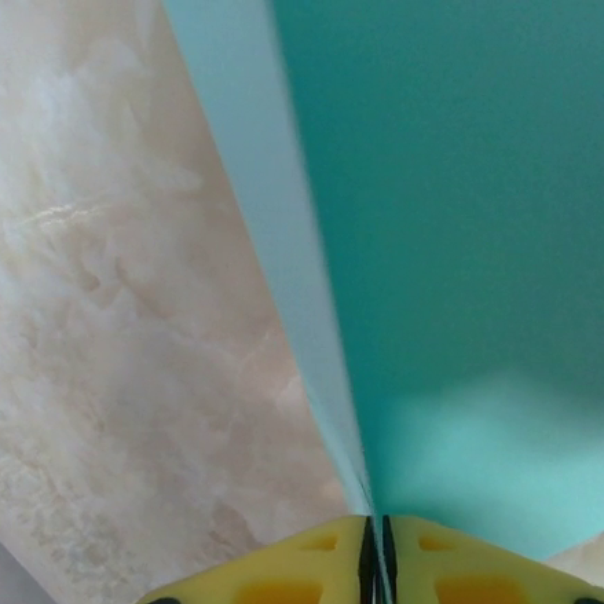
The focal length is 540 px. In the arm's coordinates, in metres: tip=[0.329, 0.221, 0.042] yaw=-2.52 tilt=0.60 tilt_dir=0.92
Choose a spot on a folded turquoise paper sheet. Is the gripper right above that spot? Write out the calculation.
Folded turquoise paper sheet: pixel (541, 275)
Spot straight below the gripper: (444, 452)
Gap right in the picture ≈ 0.011 m
Gap up in the picture ≈ 0.041 m
Picture right, in the arm's axes = (cos(yaw), sin(yaw)) = (cos(-2.52), sin(-2.52)) = (-0.813, -0.582)
Picture up, in the arm's axes = (-sin(yaw), cos(yaw)) = (0.582, -0.813)
Move = gap right × picture right + gap up × picture up = 0.011 × (-0.813, -0.582) + 0.041 × (0.582, -0.813) = (0.015, -0.040) m
New position = tip + move = (0.329, 0.221) + (0.015, -0.040) = (0.344, 0.181) m
Length of the move = √(0.015² + (-0.040)²) = 0.043 m
Lined up (within 0.02 m)? 0.043 ≥ 0.02, so no
